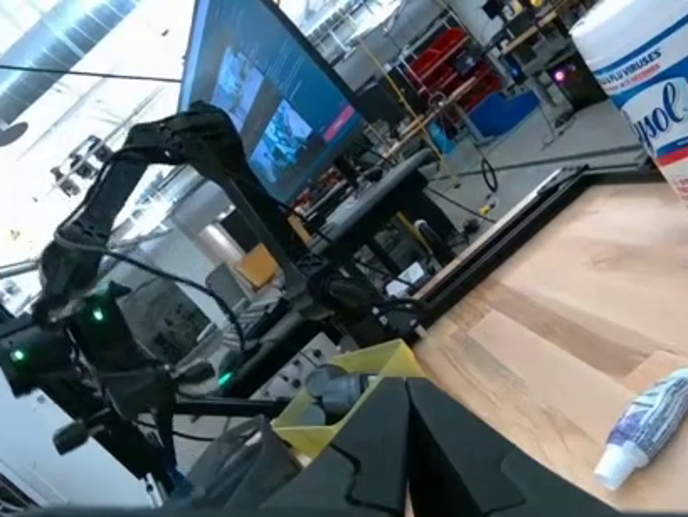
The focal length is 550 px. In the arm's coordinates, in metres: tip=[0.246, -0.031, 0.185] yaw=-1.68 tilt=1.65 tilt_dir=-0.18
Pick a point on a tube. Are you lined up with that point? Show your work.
Tube: at (650, 421)
Where the gripper would land if lowered straight down: below the image
Offset right in the image: about 0.058 m
Offset up in the image: about 0.194 m
Image right, in the arm's axes = (cos(yaw), sin(yaw)) = (cos(-1.68), sin(-1.68)) = (-0.109, -0.994)
Image up, in the arm's axes = (-sin(yaw), cos(yaw)) = (0.994, -0.109)
Move = offset right * image right + offset up * image up = 0.058 * (-0.109, -0.994) + 0.194 * (0.994, -0.109) = (0.187, -0.079) m
New position = tip + move = (0.246, -0.031) + (0.187, -0.079) = (0.433, -0.110) m
Distance to move = sqrt(0.187^2 + (-0.079)^2) = 0.203 m
Lined up (within 0.02 m)? 0.203 >= 0.02, so no
